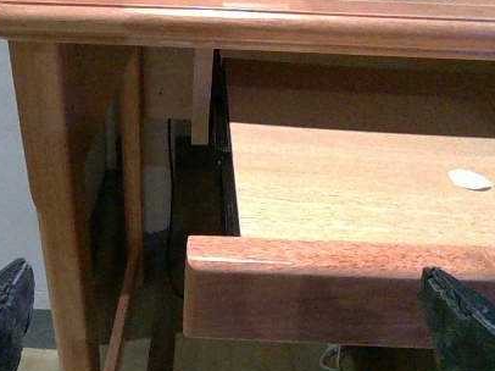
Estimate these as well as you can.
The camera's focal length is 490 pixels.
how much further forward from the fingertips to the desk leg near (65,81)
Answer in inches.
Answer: 10.6 in
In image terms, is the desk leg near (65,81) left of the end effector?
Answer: yes
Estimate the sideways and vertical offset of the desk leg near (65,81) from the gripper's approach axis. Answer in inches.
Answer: 3.7 in left, 1.9 in down
